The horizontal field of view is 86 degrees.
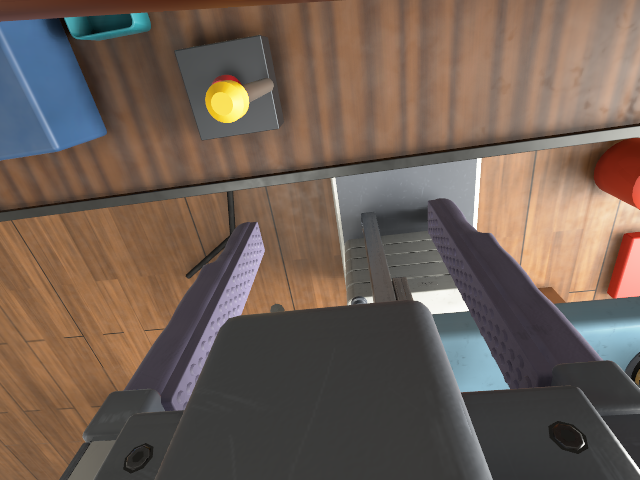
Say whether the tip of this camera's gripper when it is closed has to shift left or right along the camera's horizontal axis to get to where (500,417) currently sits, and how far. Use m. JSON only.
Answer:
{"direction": "right", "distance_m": 0.018}

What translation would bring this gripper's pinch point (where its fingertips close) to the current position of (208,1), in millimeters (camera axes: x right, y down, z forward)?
(-50, -77, -47)

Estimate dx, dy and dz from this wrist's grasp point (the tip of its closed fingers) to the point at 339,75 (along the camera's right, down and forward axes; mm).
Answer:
(21, -260, 390)

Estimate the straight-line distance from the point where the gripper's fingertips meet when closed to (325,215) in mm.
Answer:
1462

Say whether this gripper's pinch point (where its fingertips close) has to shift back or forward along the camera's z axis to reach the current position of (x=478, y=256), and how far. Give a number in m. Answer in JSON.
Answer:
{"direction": "back", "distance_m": 0.056}

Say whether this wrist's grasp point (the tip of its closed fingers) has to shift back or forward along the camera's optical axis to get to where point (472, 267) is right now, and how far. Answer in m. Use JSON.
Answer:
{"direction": "back", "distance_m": 0.060}

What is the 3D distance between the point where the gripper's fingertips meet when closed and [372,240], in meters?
1.008

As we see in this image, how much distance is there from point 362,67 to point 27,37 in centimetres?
47.7

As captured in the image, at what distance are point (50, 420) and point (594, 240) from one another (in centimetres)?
358.3

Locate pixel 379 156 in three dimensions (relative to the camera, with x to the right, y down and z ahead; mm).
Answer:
(107, -150, 617)

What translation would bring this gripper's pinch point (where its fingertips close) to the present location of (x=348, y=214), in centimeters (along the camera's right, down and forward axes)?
(10.3, -9.5, 121.0)

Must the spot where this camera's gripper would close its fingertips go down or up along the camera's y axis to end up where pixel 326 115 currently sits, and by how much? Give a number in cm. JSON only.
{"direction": "up", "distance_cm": 20.6}

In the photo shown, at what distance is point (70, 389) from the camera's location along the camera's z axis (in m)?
2.304

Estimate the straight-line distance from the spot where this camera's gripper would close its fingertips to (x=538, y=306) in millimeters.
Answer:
95

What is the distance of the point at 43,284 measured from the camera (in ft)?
6.213

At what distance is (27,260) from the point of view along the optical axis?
182.2 centimetres

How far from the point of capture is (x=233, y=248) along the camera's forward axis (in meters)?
0.145

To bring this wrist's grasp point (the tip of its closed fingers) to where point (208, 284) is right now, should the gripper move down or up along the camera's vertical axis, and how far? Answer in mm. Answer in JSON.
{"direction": "down", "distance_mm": 22}

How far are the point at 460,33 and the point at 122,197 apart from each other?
0.651 m

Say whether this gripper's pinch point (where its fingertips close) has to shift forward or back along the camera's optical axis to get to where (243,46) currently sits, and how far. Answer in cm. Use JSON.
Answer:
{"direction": "forward", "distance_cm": 32.4}
